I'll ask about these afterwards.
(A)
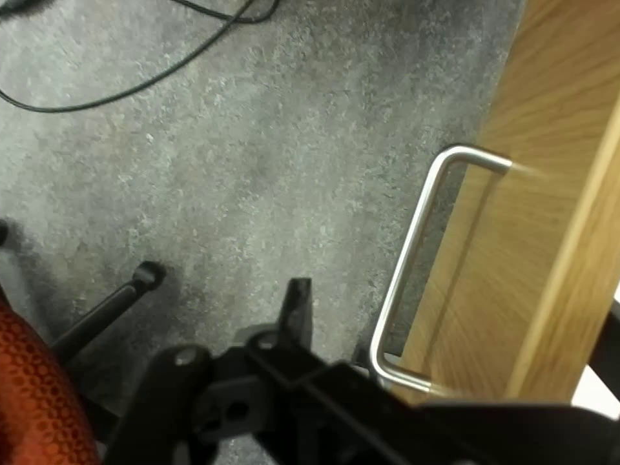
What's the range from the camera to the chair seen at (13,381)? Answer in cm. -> Approximately 58.0 cm.
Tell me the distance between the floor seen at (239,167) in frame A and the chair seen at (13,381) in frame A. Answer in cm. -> Approximately 53.4 cm.
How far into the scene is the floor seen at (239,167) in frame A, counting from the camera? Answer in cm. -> Approximately 96.8 cm.
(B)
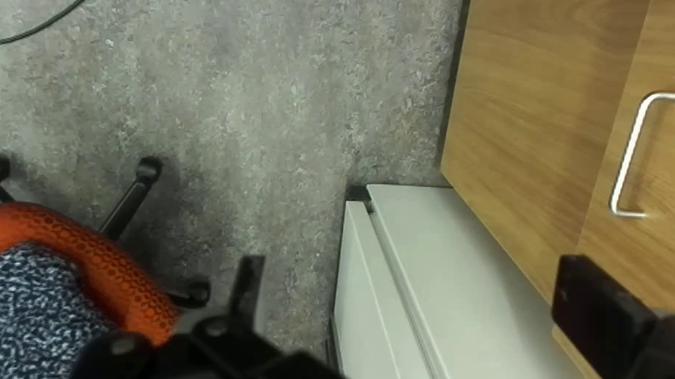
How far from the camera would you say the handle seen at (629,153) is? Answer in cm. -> Approximately 47.4 cm.
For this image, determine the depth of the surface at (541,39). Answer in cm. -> Approximately 72.4 cm.
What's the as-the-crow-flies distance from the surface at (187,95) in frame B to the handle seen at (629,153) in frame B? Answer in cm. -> Approximately 90.8 cm.
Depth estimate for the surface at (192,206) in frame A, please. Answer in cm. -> Approximately 99.1 cm.
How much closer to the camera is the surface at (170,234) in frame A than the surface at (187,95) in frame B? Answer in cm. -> 15.3 cm.
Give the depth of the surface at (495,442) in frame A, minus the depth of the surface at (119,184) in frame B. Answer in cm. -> -113.6 cm.
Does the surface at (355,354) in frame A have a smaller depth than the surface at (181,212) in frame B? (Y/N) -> Y.
